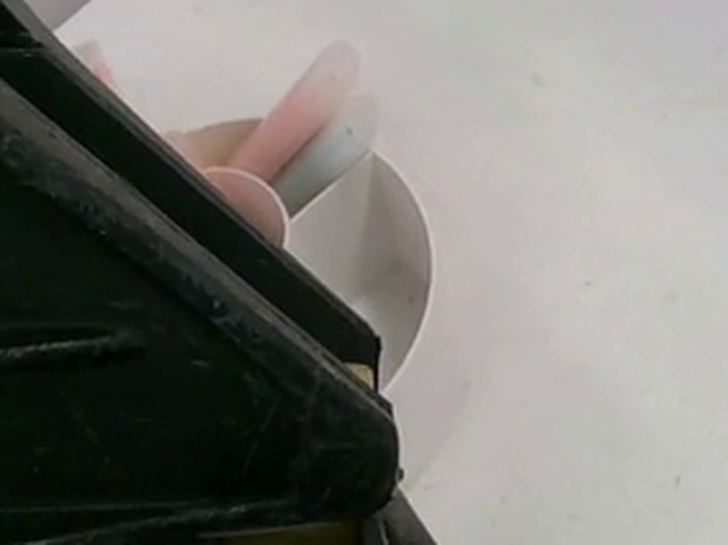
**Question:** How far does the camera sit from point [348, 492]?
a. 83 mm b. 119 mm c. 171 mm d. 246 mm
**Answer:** b

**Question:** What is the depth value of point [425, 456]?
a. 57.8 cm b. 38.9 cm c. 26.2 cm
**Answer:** b

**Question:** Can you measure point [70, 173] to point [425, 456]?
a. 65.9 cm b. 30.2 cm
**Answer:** b

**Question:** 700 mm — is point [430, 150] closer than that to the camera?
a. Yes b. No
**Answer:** a

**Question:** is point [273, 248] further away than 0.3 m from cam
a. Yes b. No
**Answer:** b

